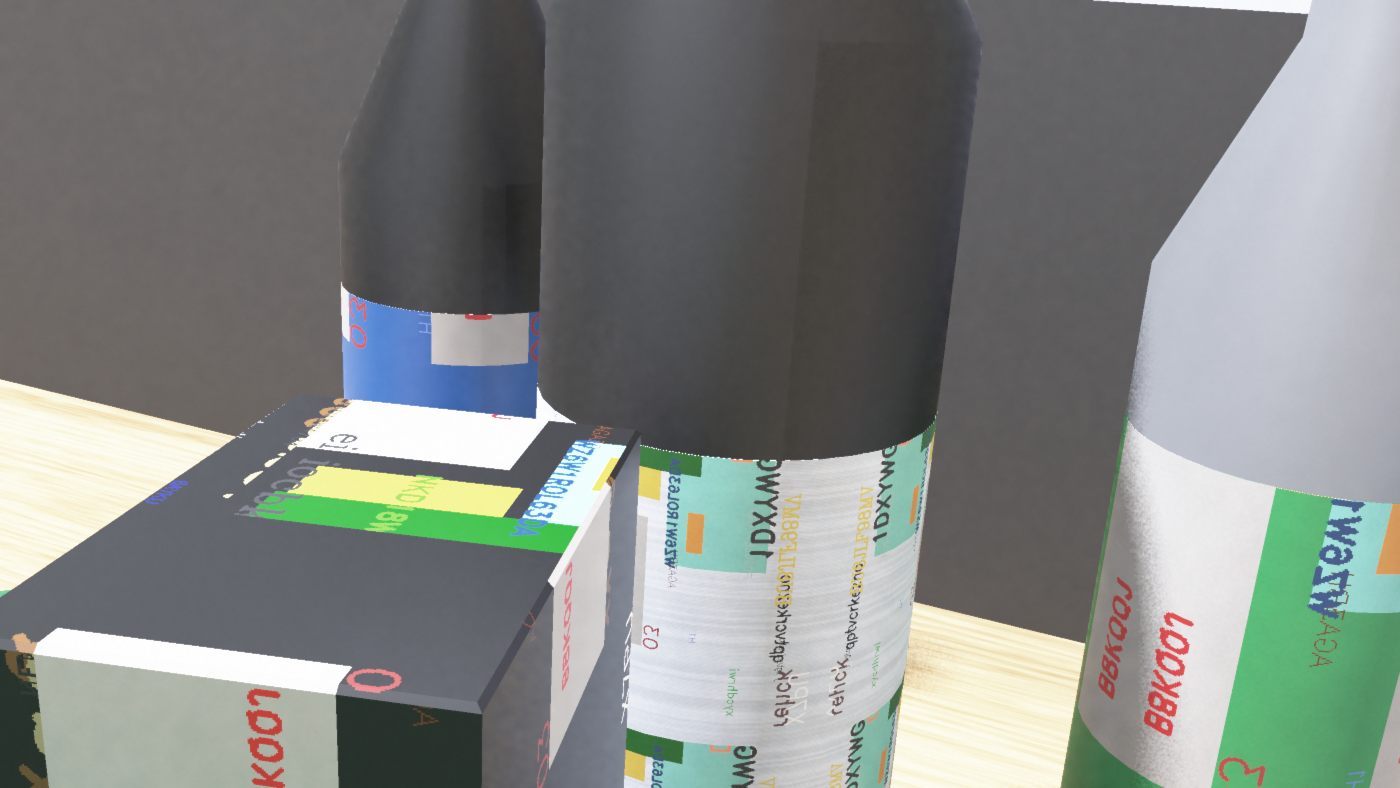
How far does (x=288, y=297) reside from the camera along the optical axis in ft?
2.046

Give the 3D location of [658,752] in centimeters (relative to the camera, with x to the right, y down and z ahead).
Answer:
(-0.9, 7.4, 26.3)

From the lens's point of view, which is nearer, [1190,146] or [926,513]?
[1190,146]

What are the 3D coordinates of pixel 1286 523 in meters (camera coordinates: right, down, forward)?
(0.119, 0.026, 0.259)

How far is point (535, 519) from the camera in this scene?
172mm

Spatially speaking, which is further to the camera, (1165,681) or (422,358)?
(422,358)

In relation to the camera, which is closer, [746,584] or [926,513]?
[746,584]

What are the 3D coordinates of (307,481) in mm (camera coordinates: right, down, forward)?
(-55, 12, 179)

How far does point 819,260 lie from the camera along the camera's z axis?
23.1 cm

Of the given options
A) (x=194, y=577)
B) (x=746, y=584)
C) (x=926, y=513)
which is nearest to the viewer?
(x=194, y=577)

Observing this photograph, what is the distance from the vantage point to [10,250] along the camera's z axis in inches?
27.34

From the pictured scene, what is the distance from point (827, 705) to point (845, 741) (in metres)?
0.012

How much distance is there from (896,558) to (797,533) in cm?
2.9

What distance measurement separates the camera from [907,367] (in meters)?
0.249

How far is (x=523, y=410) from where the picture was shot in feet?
1.187

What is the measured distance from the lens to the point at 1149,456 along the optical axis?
28.2 centimetres

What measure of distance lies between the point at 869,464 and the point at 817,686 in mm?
48

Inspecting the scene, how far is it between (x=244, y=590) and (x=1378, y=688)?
0.764 feet

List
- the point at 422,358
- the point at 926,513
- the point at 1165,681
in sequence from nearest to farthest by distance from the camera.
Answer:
the point at 1165,681
the point at 422,358
the point at 926,513

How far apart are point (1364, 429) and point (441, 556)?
18.7 cm

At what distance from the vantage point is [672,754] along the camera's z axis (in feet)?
0.860

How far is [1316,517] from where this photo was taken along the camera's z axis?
0.257 m

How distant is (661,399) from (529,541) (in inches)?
3.11
